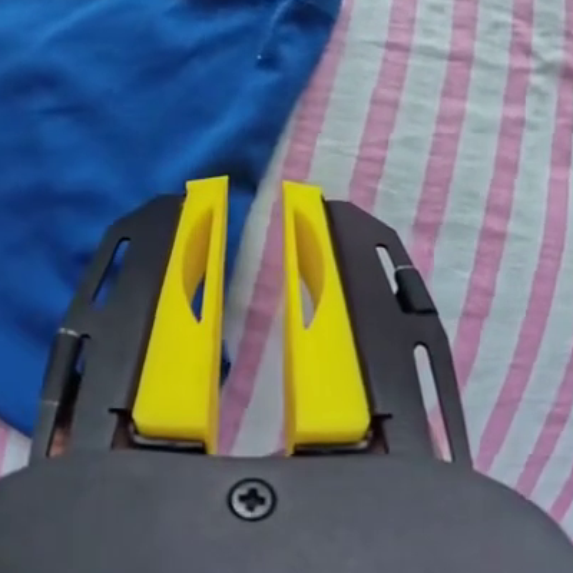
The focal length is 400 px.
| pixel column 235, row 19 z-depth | 7 in |
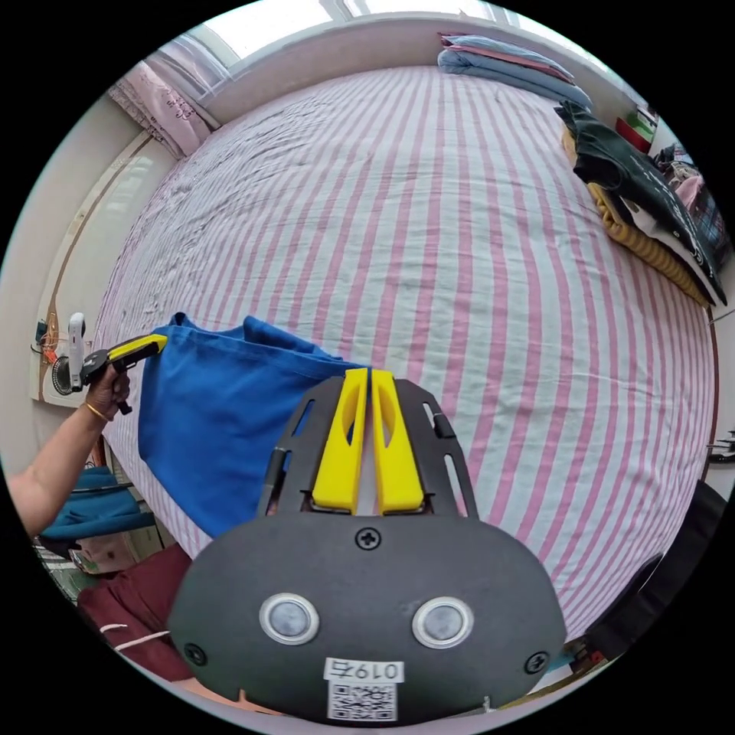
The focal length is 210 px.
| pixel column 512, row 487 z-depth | 6 in |
